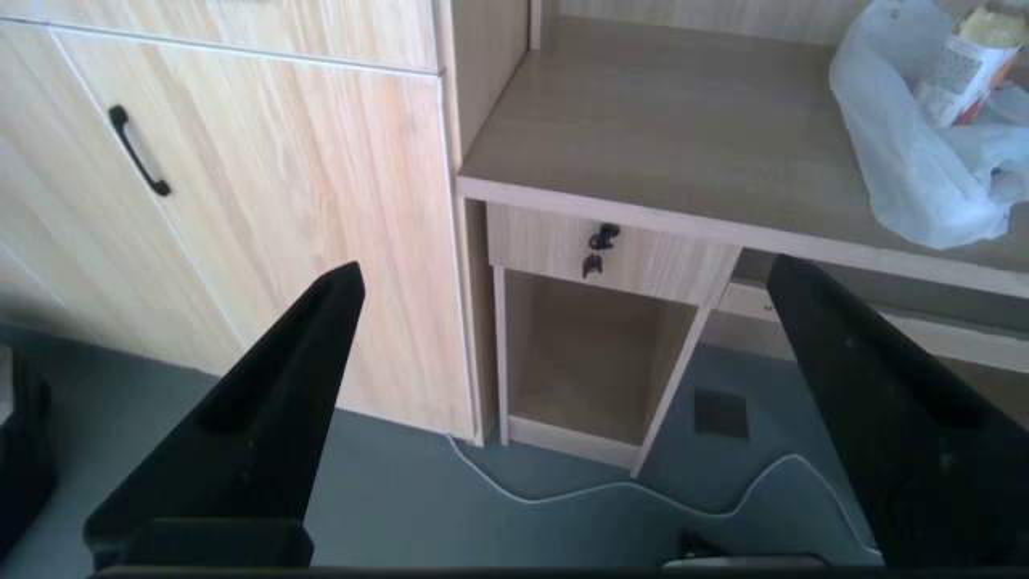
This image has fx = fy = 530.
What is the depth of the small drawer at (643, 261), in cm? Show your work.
Real size ≈ 28.7 cm
Opposite edges: (489, 234), (728, 277)
Apparent size = sqrt((728 - 489)^2 + (277 - 234)^2) = 243 px
Distance = focal length * real size / apparent size = 530 * 28.7 / 243 = 62.6 cm
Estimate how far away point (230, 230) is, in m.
0.73
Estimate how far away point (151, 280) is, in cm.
89.0
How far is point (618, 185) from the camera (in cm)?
57.7
